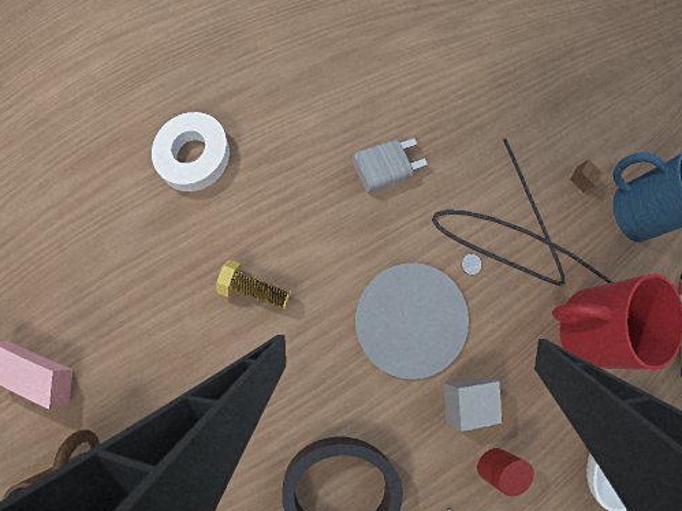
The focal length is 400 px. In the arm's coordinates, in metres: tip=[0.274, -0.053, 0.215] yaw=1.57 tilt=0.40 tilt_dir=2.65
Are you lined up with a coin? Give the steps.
Coin: at (470, 264)
Going straight down, the gripper lands at: (350, 342)
Gap right in the image ≈ 0.105 m
Gap up in the image ≈ 0.071 m
Image right, in the arm's axes = (cos(yaw), sin(yaw)) = (cos(1.57), sin(1.57)) = (0.001, 1.000)
Image up, in the arm's axes = (-sin(yaw), cos(yaw)) = (-1.000, 0.001)
Move = gap right * image right + gap up * image up = 0.105 * (0.001, 1.000) + 0.071 * (-1.000, 0.001) = (-0.071, 0.105) m
Target = tip + move = (0.274, -0.053) + (-0.071, 0.105) = (0.203, 0.052) m
Distance to move = sqrt((-0.071)^2 + 0.105^2) = 0.127 m
Lined up (within 0.02 m)? 0.127 >= 0.02, so no
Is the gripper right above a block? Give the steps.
Block: at (473, 403)
Going straight down, the gripper lands at: (350, 342)
Gap right in the image ≈ 0.094 m
Gap up in the image ≈ -0.048 m
Image right, in the arm's axes = (cos(yaw), sin(yaw)) = (cos(1.57), sin(1.57)) = (0.001, 1.000)
Image up, in the arm's axes = (-sin(yaw), cos(yaw)) = (-1.000, 0.001)
Move = gap right * image right + gap up * image up = 0.094 * (0.001, 1.000) + (-0.048) * (-1.000, 0.001) = (0.048, 0.094) m
Target = tip + move = (0.274, -0.053) + (0.048, 0.094) = (0.322, 0.041) m
Distance to move = sqrt(0.048^2 + 0.094^2) = 0.106 m
Lined up (within 0.02 m)? 0.106 >= 0.02, so no
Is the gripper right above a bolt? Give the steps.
Bolt: at (249, 286)
Going straight down, the gripper lands at: (350, 342)
Gap right in the image ≈ -0.083 m
Gap up in the image ≈ 0.039 m
Image right, in the arm's axes = (cos(yaw), sin(yaw)) = (cos(1.57), sin(1.57)) = (0.001, 1.000)
Image up, in the arm's axes = (-sin(yaw), cos(yaw)) = (-1.000, 0.001)
Move = gap right * image right + gap up * image up = -0.083 * (0.001, 1.000) + 0.039 * (-1.000, 0.001) = (-0.039, -0.083) m
Target = tip + move = (0.274, -0.053) + (-0.039, -0.083) = (0.235, -0.136) m
Distance to move = sqrt((-0.039)^2 + (-0.083)^2) = 0.092 m
Lined up (within 0.02 m)? 0.092 >= 0.02, so no
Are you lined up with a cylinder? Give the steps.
Cylinder: at (506, 472)
Going straight down, the gripper lands at: (350, 342)
Gap right in the image ≈ 0.122 m
Gap up in the image ≈ -0.108 m
Image right, in the arm's axes = (cos(yaw), sin(yaw)) = (cos(1.57), sin(1.57)) = (0.001, 1.000)
Image up, in the arm's axes = (-sin(yaw), cos(yaw)) = (-1.000, 0.001)
Move = gap right * image right + gap up * image up = 0.122 * (0.001, 1.000) + (-0.108) * (-1.000, 0.001) = (0.108, 0.122) m
Target = tip + move = (0.274, -0.053) + (0.108, 0.122) = (0.382, 0.069) m
Distance to move = sqrt(0.108^2 + 0.122^2) = 0.163 m
Lined up (within 0.02 m)? 0.163 >= 0.02, so no
